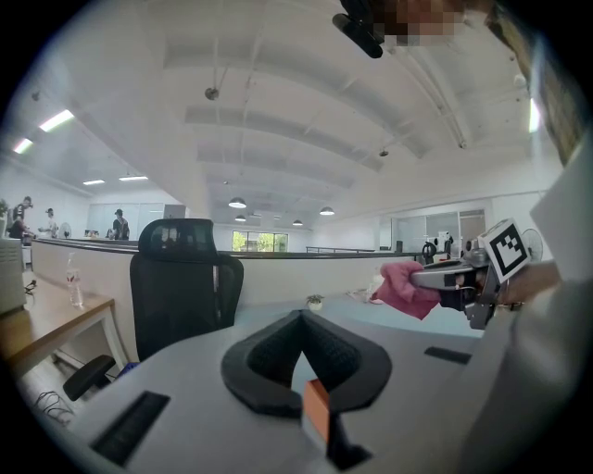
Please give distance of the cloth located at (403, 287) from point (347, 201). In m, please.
around 5.25 metres

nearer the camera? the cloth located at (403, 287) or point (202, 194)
the cloth located at (403, 287)

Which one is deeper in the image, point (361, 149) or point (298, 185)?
point (298, 185)

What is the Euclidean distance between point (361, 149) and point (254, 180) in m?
around 3.50 metres

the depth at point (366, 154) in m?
around 3.34 metres

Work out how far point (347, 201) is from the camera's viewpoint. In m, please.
around 4.94 metres

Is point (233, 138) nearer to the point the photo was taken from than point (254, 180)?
yes

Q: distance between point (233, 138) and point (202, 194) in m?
around 2.83 metres

